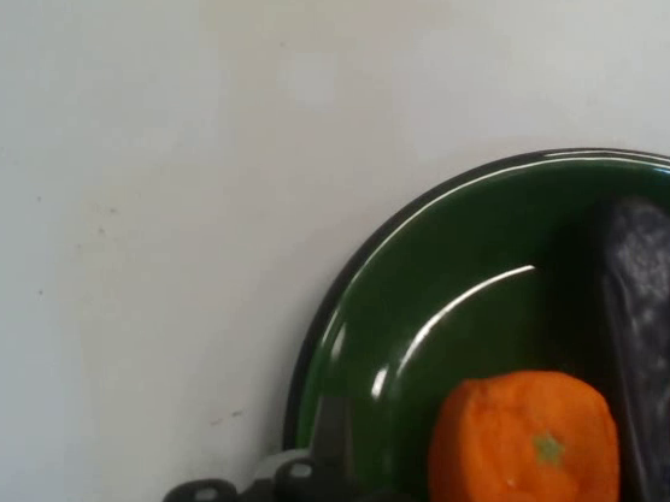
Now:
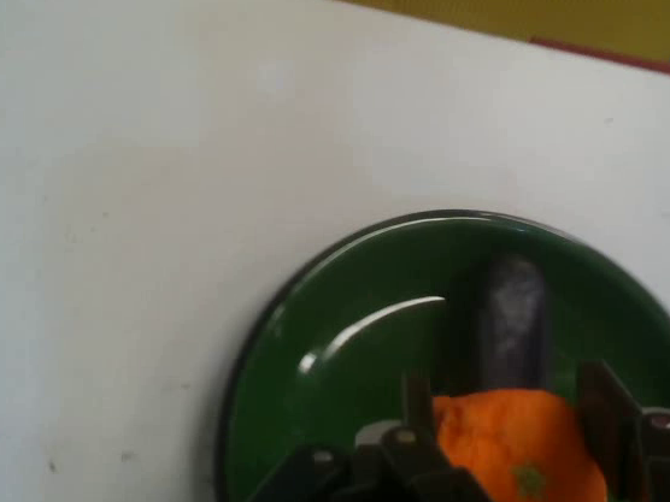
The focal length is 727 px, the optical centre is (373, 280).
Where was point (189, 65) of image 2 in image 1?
[190, 17]
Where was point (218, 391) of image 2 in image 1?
[278, 417]
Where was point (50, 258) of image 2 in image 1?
[52, 276]
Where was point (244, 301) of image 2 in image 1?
[294, 300]
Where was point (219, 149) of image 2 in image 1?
[240, 116]
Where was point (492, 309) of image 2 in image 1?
[615, 274]
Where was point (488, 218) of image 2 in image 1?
[592, 155]
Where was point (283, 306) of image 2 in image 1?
[345, 302]
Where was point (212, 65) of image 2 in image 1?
[218, 13]
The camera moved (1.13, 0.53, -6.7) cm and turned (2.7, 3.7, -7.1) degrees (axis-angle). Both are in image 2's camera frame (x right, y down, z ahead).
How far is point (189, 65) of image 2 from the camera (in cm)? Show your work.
Same point in image 1: (190, 17)
Lens distortion: small
With the camera's turn undone = (190, 17) rotated by (-2.7, -3.7, 7.1) degrees = (175, 28)
Parallax in y = 28 - 65 = -37 px
Pixels from centre = 28 - 280 = -252 px
Depth = (focal length · move down - pixels from centre · move ahead) / parallax = (727 · 0.53 - (-252) · (-6.7)) / (-37) = (385.31 - 1688.4) / (-37) = -1303.09 / (-37) = 35.2 cm
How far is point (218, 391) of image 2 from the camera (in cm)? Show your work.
Same point in image 1: (278, 417)
Lens distortion: small
With the camera's turn undone = (278, 417) rotated by (-2.7, -3.7, 7.1) degrees = (210, 438)
Parallax in y = 438 - 391 = 47 px
Pixels from centre = 438 - 280 = 158 px
Depth = (focal length · move down - pixels from centre · move ahead) / parallax = (727 · 0.53 - 158 · (-6.7)) / 47 = (385.31 - (-1058.6)) / 47 = 1443.91 / 47 = 30.7 cm
